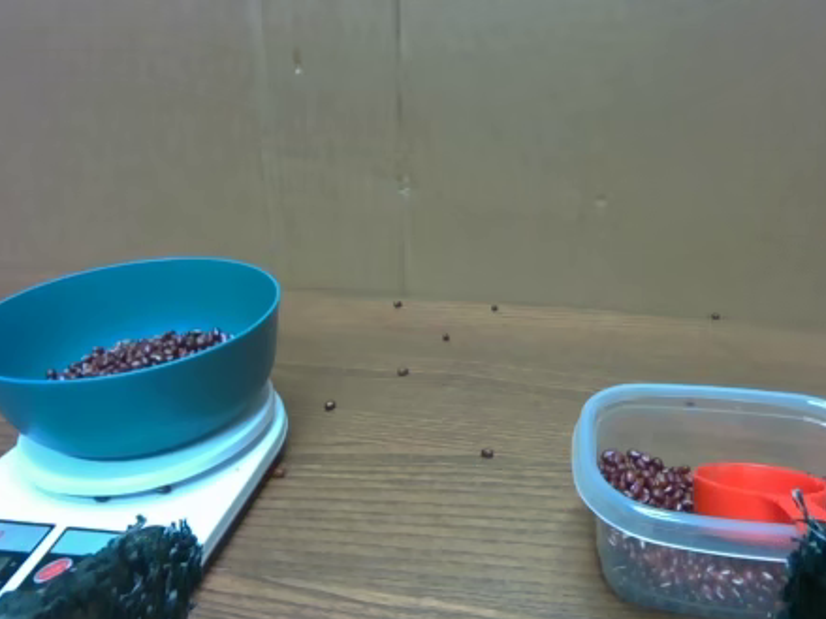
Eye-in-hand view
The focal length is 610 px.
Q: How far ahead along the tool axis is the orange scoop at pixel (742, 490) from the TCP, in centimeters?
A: around 16.1cm
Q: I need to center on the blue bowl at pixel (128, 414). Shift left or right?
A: left
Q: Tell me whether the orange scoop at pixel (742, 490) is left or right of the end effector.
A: right
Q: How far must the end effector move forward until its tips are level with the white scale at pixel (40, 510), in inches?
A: around 7.1in
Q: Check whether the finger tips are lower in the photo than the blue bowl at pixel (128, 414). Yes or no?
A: yes
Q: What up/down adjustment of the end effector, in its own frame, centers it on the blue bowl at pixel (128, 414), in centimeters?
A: down 9.1cm
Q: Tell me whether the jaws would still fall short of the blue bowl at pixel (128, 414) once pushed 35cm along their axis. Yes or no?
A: no
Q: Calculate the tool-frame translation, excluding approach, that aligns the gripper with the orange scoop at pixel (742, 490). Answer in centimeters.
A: right 11.5cm / down 11.5cm
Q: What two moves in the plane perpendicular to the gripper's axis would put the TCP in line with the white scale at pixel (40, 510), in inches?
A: left 9.6in / down 5.7in
